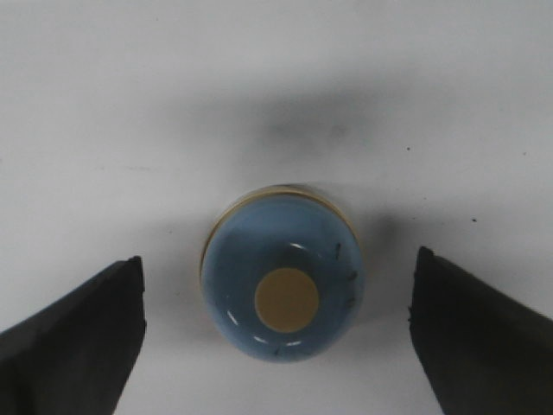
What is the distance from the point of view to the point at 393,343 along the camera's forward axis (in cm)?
17.7

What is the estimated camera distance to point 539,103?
0.177 meters

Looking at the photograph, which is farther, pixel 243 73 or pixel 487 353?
pixel 243 73

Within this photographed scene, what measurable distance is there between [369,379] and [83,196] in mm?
139

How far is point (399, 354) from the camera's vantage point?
0.177 m

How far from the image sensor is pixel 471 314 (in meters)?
0.084

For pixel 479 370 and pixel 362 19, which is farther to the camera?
pixel 362 19

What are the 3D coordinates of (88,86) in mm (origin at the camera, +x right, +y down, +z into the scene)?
(-76, -41, 172)

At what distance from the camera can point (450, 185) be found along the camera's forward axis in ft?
0.580

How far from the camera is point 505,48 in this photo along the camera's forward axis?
6.94 inches

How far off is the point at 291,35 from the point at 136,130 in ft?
0.243

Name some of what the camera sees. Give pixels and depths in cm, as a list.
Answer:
- bell (285, 289): 13.5 cm

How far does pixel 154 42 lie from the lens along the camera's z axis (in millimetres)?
172

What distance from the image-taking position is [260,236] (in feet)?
0.470

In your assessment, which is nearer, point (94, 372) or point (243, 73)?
point (94, 372)

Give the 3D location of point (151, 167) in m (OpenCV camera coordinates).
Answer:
(-0.051, -0.009, 0.173)

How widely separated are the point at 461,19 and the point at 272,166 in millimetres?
98

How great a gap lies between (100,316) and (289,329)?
64 mm
